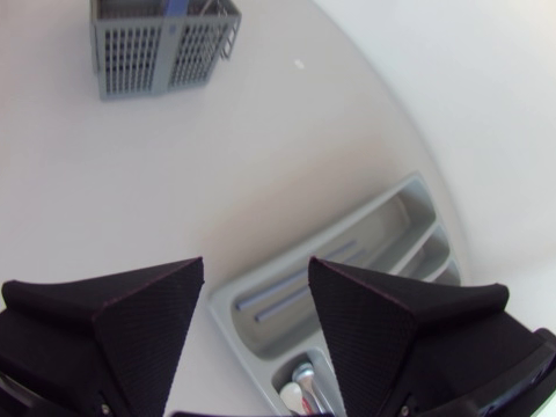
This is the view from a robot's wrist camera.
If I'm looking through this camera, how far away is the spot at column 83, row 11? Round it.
The camera is 25cm from the spot at column 83, row 11.
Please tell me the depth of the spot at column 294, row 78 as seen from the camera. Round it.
Looks like 40cm.
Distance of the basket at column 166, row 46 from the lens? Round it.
Close to 20cm.
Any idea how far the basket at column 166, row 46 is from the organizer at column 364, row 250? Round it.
It's about 34cm.
